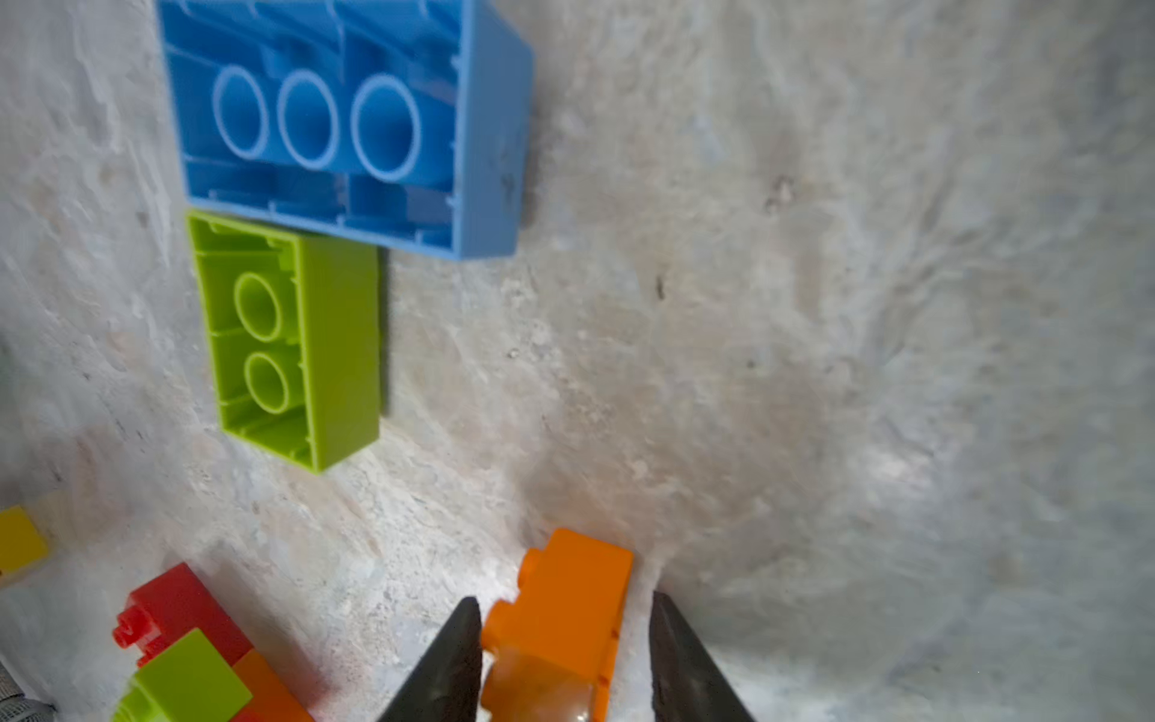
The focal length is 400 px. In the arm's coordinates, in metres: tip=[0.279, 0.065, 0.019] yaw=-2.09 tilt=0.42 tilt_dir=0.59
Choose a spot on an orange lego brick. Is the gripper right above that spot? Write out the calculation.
Orange lego brick: pixel (574, 562)
Going straight down, the gripper lands at: (562, 613)
Error right in the image ~ 0.003 m
Error up in the image ~ 0.013 m
Image right, in the arm's axes = (cos(yaw), sin(yaw)) = (cos(-2.09), sin(-2.09)) = (-0.496, -0.868)
Image up, in the arm's axes = (-sin(yaw), cos(yaw)) = (0.868, -0.496)
Move = error right * image right + error up * image up = 0.003 * (-0.496, -0.868) + 0.013 * (0.868, -0.496) = (0.010, -0.009) m
New position = tip + move = (0.279, 0.065) + (0.010, -0.009) = (0.289, 0.056) m
Distance to move = sqrt(0.010**2 + (-0.009)**2) = 0.013 m
Lined up (within 0.02 m)? 0.013 < 0.02, so yes
